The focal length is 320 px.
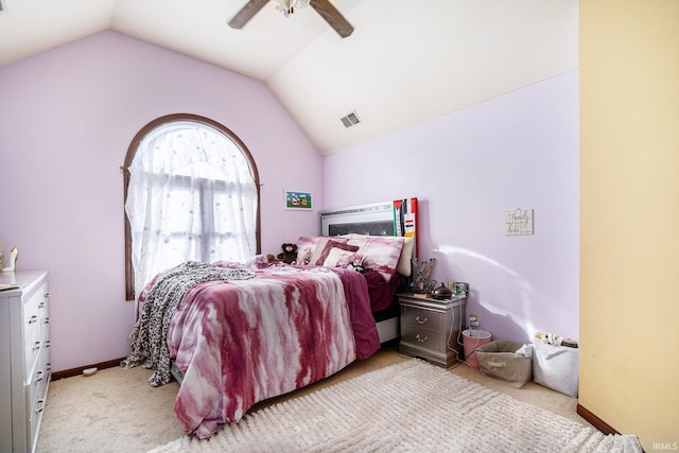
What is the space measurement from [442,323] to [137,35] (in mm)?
3850

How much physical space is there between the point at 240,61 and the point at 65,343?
3.16m

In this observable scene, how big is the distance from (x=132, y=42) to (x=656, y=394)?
4525 millimetres

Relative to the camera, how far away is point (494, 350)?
2.47 metres

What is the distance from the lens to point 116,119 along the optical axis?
115 inches

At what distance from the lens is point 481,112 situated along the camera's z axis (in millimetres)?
2789

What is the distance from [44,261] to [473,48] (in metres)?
3.84

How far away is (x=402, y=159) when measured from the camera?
11.3ft

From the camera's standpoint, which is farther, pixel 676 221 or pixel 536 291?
pixel 536 291

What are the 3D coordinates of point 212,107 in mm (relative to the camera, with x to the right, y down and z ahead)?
(-1415, -1327, 3523)

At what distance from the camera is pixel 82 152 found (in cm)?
274

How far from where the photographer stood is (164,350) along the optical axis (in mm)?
2324

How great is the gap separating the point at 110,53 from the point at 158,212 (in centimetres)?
151

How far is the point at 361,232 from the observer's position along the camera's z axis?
375 centimetres

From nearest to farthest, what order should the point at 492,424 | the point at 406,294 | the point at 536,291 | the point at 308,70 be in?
the point at 492,424 < the point at 536,291 < the point at 406,294 < the point at 308,70

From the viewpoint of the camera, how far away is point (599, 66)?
1679 mm

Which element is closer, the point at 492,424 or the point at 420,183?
the point at 492,424

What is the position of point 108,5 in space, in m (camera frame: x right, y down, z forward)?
(-1.86, -1.78, 2.55)

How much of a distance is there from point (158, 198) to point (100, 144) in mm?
650

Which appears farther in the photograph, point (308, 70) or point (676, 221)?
point (308, 70)

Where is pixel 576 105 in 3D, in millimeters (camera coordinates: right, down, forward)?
(1671, -853, 2225)

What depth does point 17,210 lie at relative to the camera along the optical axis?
2.46m

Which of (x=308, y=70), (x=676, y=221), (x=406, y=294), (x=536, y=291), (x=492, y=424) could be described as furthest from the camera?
(x=308, y=70)
